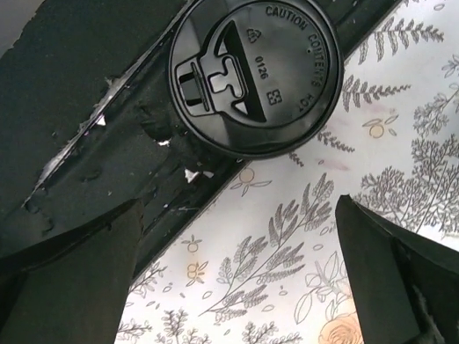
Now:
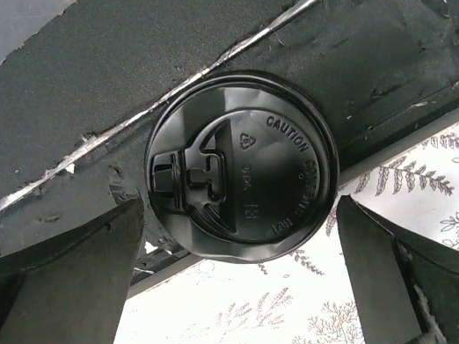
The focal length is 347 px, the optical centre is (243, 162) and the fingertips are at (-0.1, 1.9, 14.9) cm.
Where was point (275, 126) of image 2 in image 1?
[274, 13]
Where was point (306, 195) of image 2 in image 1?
[318, 67]
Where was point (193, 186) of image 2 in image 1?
[217, 89]
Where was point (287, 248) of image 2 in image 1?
[316, 121]
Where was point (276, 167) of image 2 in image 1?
[285, 50]
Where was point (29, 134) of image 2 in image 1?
[57, 95]
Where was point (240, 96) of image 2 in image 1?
out of view
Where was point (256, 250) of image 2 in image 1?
[289, 129]
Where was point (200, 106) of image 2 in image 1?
[205, 13]
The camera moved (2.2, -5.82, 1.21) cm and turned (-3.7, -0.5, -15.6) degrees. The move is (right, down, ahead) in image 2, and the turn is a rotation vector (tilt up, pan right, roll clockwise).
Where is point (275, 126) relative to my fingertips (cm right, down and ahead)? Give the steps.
Same point in image 1: (274, 13)
Lens distortion: small
Without the rotation = (274, 13) rotated by (3.7, 0.5, 15.6) degrees = (321, 1)
Shift in y = 1 - 126 = -125 px
Pixels from centre = 1 - 162 = -161 px
Depth = (focal length * move down - pixels from centre * move ahead) / shift = (347 * (-5.82) - (-161) * 1.21) / (-125) = (-2019.54 - (-194.81)) / (-125) = -1824.73 / (-125) = 14.6 cm
Right of the camera = (x - centre x) * depth / focal length = (275 - 243) * 14.6 / 347 = 1.3 cm
Down from the camera = (y - centre y) * depth / focal length = (126 - 162) * 14.6 / 347 = -1.5 cm
Offset = (right, down, depth) - fingertips = (1.3, -1.5, 14.6) - (-0.1, 1.9, 14.9) = (1.4, -3.4, -0.3) cm
Would closing now pinch that exact spot? no
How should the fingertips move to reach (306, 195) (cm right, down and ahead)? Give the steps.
Same point in image 1: (318, 67)
Lens distortion: small
Without the rotation = (318, 67) rotated by (3.7, 0.5, 15.6) degrees = (349, 67)
Shift in y = 67 - 195 = -128 px
Pixels from centre = 67 - 162 = -95 px
Depth = (focal length * move down - pixels from centre * move ahead) / shift = (347 * (-5.82) - (-95) * 1.21) / (-128) = (-2019.54 - (-114.95)) / (-128) = -1904.59 / (-128) = 14.9 cm
Right of the camera = (x - centre x) * depth / focal length = (306 - 243) * 14.9 / 347 = 2.7 cm
Down from the camera = (y - centre y) * depth / focal length = (195 - 162) * 14.9 / 347 = 1.4 cm
Offset = (right, down, depth) - fingertips = (2.7, 1.4, 14.9) - (-0.1, 1.9, 14.9) = (2.8, -0.5, 0.0) cm
Would closing now pinch that exact spot? maybe
